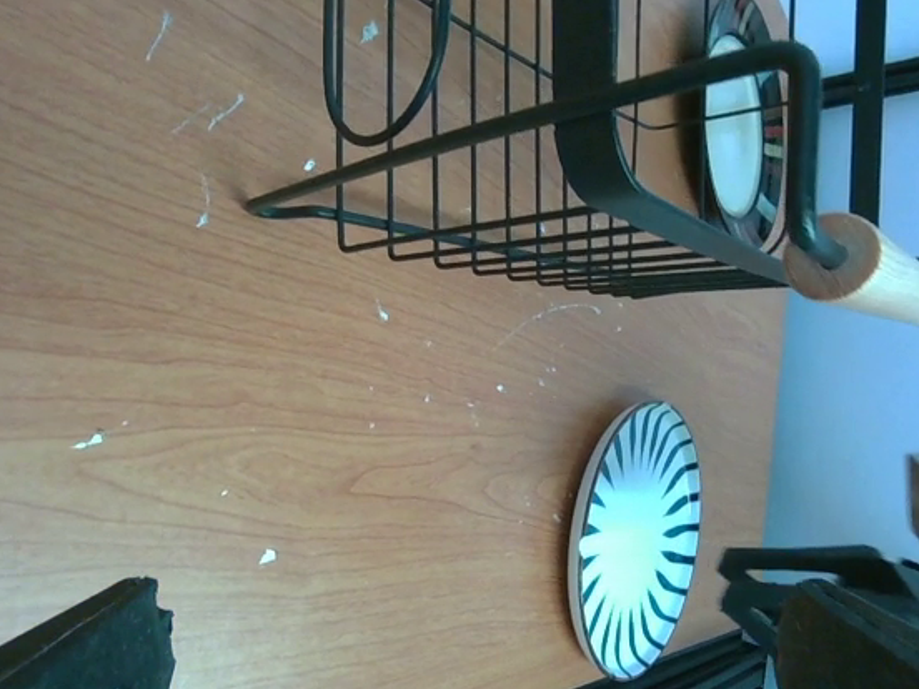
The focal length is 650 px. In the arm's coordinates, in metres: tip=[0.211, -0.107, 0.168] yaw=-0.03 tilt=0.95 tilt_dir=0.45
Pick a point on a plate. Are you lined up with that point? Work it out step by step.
Plate: at (633, 540)
Going straight down, the gripper lands at: (67, 483)
Error right in the picture ≈ 0.379 m
Error up in the picture ≈ -0.103 m
Picture right, in the arm's axes = (cos(yaw), sin(yaw)) = (cos(-0.03), sin(-0.03)) = (1.000, -0.030)
Picture up, in the arm's axes = (-sin(yaw), cos(yaw)) = (0.030, 1.000)
Move = error right × picture right + error up × picture up = 0.379 × (1.000, -0.030) + (-0.103) × (0.030, 1.000) = (0.376, -0.114) m
Goal = tip + move = (0.211, -0.107) + (0.376, -0.114) = (0.587, -0.221) m
Length of the move = √(0.376² + (-0.114)²) = 0.393 m
Lined up (within 0.02 m)? 0.393 ≥ 0.02, so no
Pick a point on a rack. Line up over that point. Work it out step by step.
Rack: at (490, 132)
Going straight down, the gripper lands at: (67, 483)
Error right in the picture ≈ 0.054 m
Error up in the picture ≈ 0.093 m
Picture right, in the arm's axes = (cos(yaw), sin(yaw)) = (cos(-0.03), sin(-0.03)) = (1.000, -0.030)
Picture up, in the arm's axes = (-sin(yaw), cos(yaw)) = (0.030, 1.000)
Move = error right × picture right + error up × picture up = 0.054 × (1.000, -0.030) + 0.093 × (0.030, 1.000) = (0.057, 0.091) m
Goal = tip + move = (0.211, -0.107) + (0.057, 0.091) = (0.268, -0.016) m
Length of the move = √(0.057² + 0.091²) = 0.107 m
Lined up already (within 0.02 m)? 0.107 ≥ 0.02, so no
